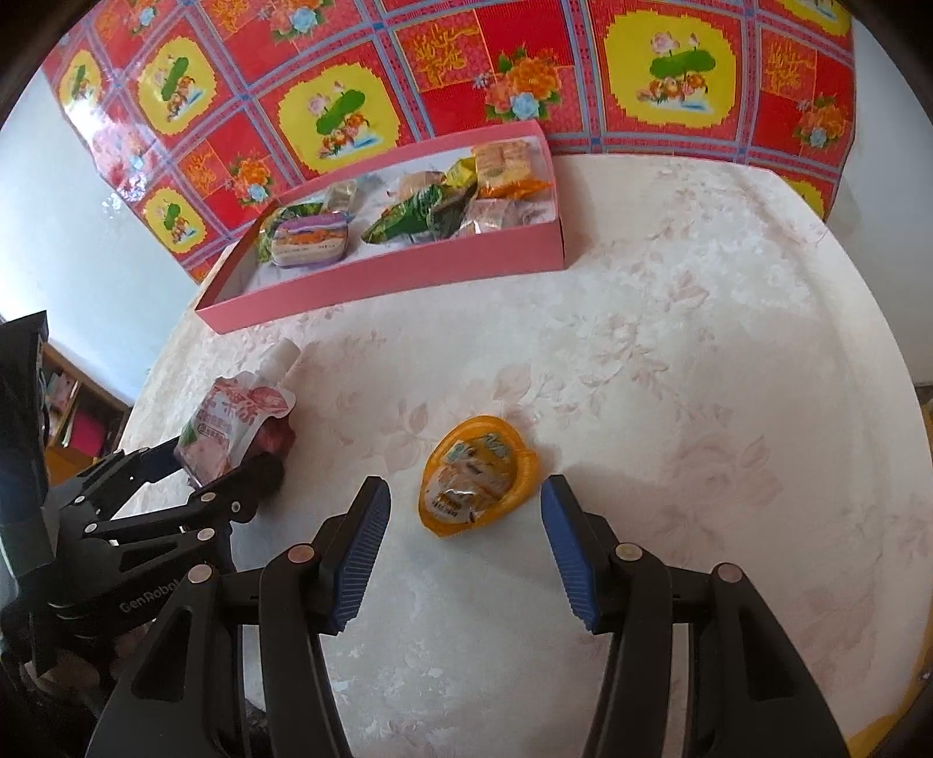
Camera-wise, the pink tray at (532, 248) or the yellow snack at (481, 472), which is closer?
A: the pink tray
B: the yellow snack
B
Is the yellow snack at (481, 472)'s width bigger than 7 centimeters?
A: Yes
B: No
B
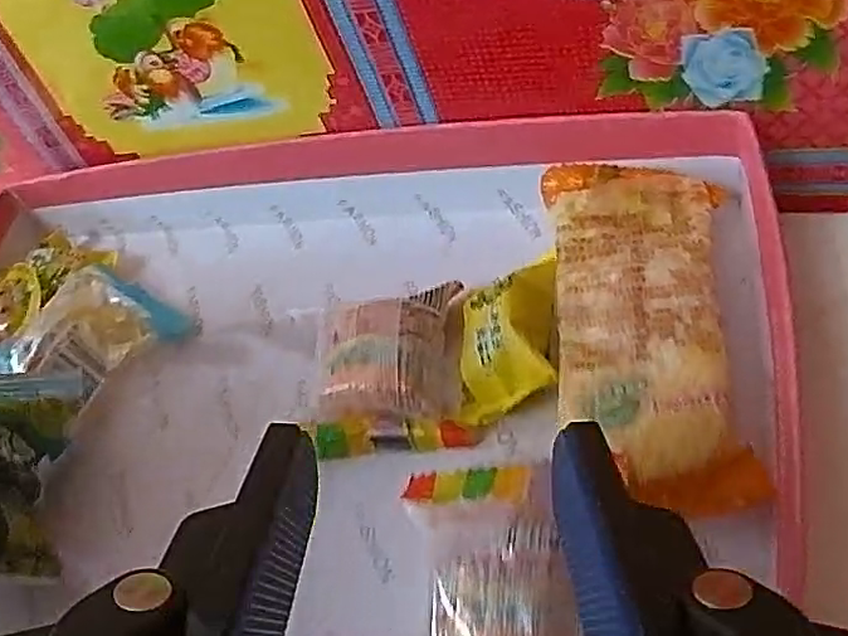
Is the yellow packet at (510, 316)'s width bigger than 1 centimeter?
A: No
B: Yes
B
